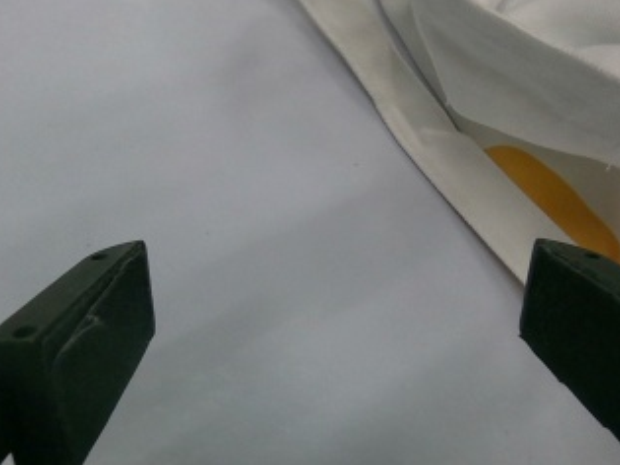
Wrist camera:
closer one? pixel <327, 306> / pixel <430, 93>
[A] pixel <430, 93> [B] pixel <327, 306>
B

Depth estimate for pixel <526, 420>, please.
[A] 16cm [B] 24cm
A

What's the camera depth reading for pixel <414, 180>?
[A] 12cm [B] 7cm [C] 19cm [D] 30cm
C

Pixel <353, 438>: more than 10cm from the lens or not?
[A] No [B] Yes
B

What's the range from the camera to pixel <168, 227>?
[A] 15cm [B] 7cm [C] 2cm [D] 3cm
A

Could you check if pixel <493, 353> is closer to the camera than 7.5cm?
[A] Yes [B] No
B

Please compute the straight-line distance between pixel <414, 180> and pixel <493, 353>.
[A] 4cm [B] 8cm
B

